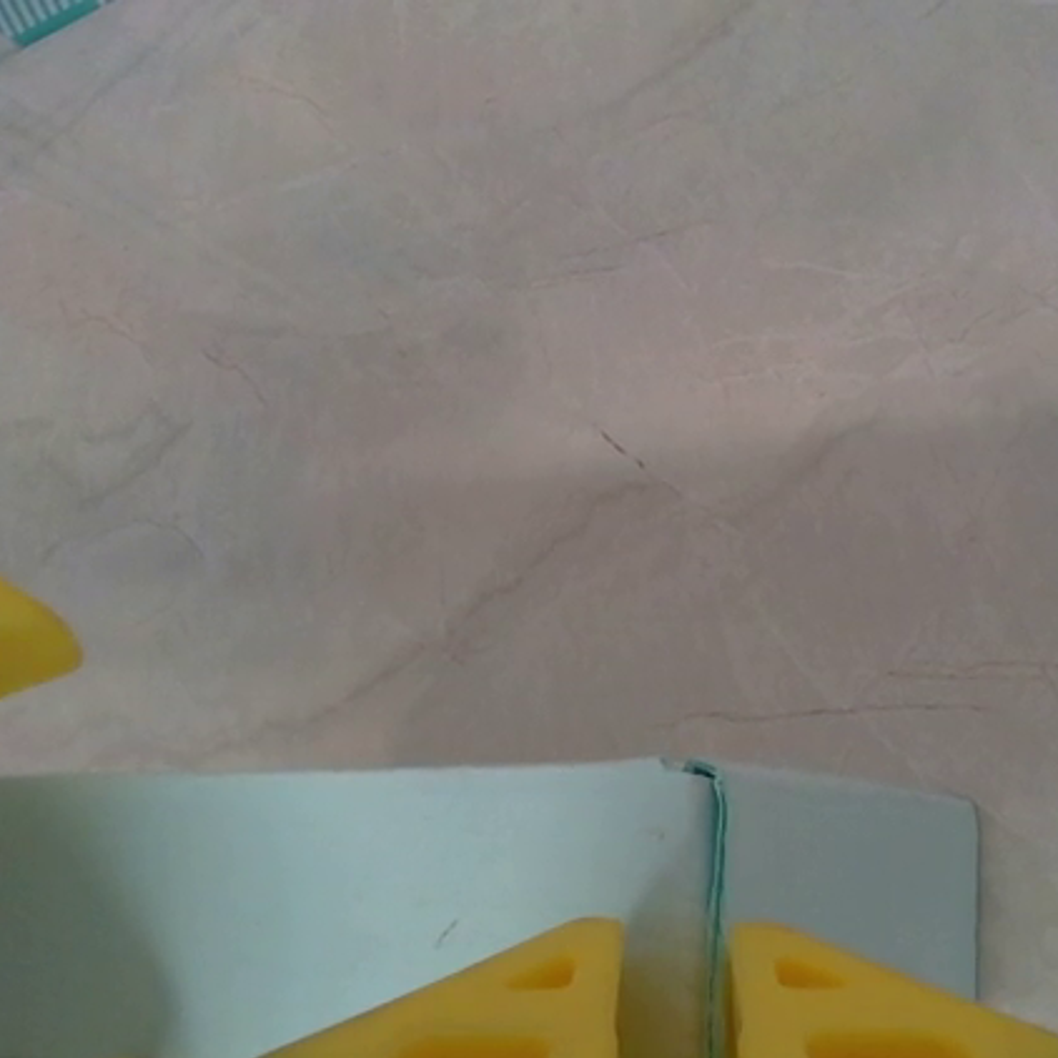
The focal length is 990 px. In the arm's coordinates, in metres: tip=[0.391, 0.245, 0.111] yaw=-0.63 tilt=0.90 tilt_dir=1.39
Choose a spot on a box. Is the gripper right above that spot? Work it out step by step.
Box: pixel (249, 916)
Going straight down, the gripper lands at: (678, 976)
Gap right in the image ~ -0.057 m
Gap up in the image ~ 0.007 m
Image right, in the arm's axes = (cos(yaw), sin(yaw)) = (cos(-0.63), sin(-0.63)) = (0.808, -0.589)
Image up, in the arm's axes = (-sin(yaw), cos(yaw)) = (0.589, 0.808)
Move = gap right * image right + gap up * image up = -0.057 * (0.808, -0.589) + 0.007 * (0.589, 0.808) = (-0.042, 0.039) m
Target = tip + move = (0.391, 0.245) + (-0.042, 0.039) = (0.349, 0.284) m
Distance to move = sqrt((-0.042)**2 + 0.039**2) = 0.057 m
Lined up (within 0.02 m)? 0.057 >= 0.02, so no
